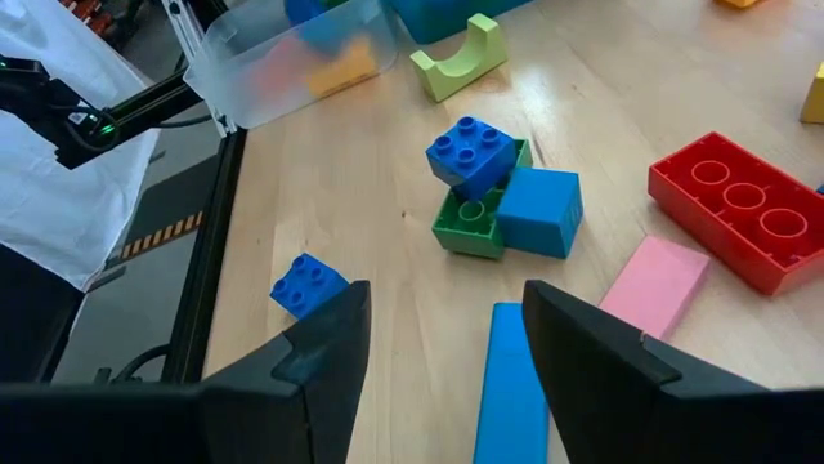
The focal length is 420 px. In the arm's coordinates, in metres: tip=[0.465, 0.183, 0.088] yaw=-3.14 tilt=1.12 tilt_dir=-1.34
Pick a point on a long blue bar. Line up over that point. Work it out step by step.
Long blue bar: at (511, 386)
Spot straight below the gripper: (518, 390)
Error right in the picture ~ -0.002 m
Error up in the picture ~ 0.002 m
Picture right, in the arm's axes = (cos(yaw), sin(yaw)) = (cos(-3.14), sin(-3.14)) = (-1.000, -0.002)
Picture up, in the arm's axes = (-sin(yaw), cos(yaw)) = (0.002, -1.000)
Move = error right * picture right + error up * picture up = -0.002 * (-1.000, -0.002) + 0.002 * (0.002, -1.000) = (0.002, -0.002) m
New position = tip + move = (0.465, 0.183) + (0.002, -0.002) = (0.467, 0.181) m
Length of the move = sqrt(0.002**2 + (-0.002)**2) = 0.003 m
Lined up before moving (within 0.02 m)? 0.003 < 0.02, so yes
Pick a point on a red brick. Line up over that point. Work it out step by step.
Red brick: at (739, 212)
Spot straight below the gripper: (518, 390)
Error right in the picture ~ 0.094 m
Error up in the picture ~ 0.051 m
Picture right, in the arm's axes = (cos(yaw), sin(yaw)) = (cos(-3.14), sin(-3.14)) = (-1.000, -0.002)
Picture up, in the arm's axes = (-sin(yaw), cos(yaw)) = (0.002, -1.000)
Move = error right * picture right + error up * picture up = 0.094 * (-1.000, -0.002) + 0.051 * (0.002, -1.000) = (-0.094, -0.051) m
New position = tip + move = (0.465, 0.183) + (-0.094, -0.051) = (0.371, 0.132) m
Length of the move = sqrt((-0.094)**2 + (-0.051)**2) = 0.107 m
Lined up before moving (within 0.02 m)? 0.107 >= 0.02, so no
